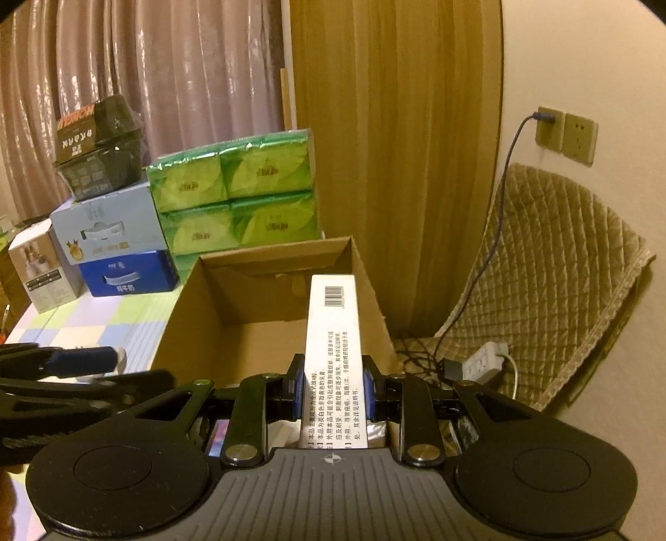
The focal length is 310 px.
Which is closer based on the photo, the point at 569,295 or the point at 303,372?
the point at 303,372

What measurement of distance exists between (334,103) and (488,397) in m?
0.639

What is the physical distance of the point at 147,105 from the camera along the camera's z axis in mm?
1085

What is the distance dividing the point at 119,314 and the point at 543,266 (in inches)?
32.57

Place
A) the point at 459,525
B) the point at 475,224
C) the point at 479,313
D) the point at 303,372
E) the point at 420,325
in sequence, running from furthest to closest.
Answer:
the point at 420,325 → the point at 475,224 → the point at 479,313 → the point at 303,372 → the point at 459,525

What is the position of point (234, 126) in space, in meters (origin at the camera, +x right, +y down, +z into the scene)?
(-0.446, -0.738, 1.240)

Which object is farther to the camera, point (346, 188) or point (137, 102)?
point (137, 102)

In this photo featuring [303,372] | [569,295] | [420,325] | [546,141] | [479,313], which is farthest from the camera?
[420,325]

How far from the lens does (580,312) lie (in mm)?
405

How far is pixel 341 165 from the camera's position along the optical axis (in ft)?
2.127

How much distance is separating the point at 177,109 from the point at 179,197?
1138 millimetres

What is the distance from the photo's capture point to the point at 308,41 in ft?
1.565

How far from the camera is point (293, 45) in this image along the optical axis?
0.479m

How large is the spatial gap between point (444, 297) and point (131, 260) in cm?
84.7

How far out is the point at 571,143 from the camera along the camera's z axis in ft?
1.371

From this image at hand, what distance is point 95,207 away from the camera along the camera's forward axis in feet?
1.412

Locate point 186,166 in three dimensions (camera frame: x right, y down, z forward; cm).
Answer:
(-22.0, -18.3, 40.9)

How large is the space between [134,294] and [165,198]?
0.236 metres

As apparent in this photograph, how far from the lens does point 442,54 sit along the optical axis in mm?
513

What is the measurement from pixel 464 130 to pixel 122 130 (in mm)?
722

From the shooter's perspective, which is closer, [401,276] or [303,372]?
[303,372]

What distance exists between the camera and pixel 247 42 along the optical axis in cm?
101.1

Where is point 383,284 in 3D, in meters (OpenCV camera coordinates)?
(0.143, -0.009, 0.858)
